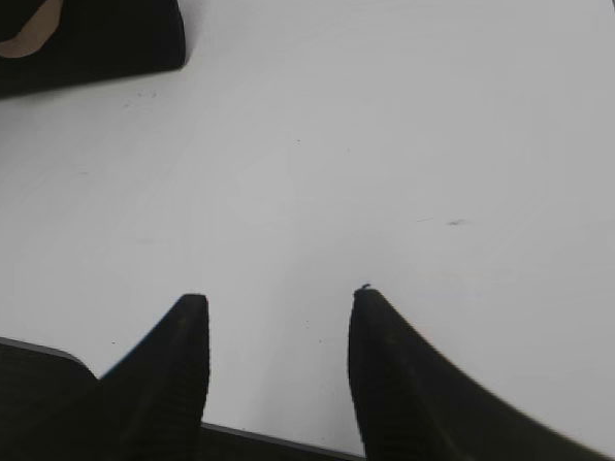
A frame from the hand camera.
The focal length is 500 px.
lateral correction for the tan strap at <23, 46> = left
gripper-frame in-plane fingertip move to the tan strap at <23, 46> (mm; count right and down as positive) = -197, -37
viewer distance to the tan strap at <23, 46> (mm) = 401
